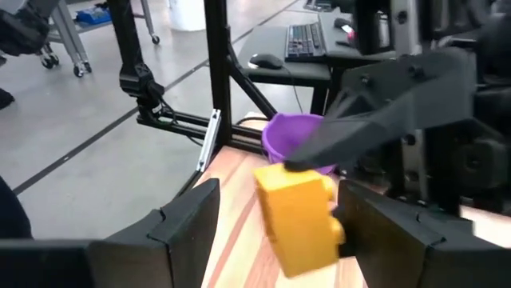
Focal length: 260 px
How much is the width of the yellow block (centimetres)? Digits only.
2.3
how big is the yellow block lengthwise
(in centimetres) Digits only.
3.4
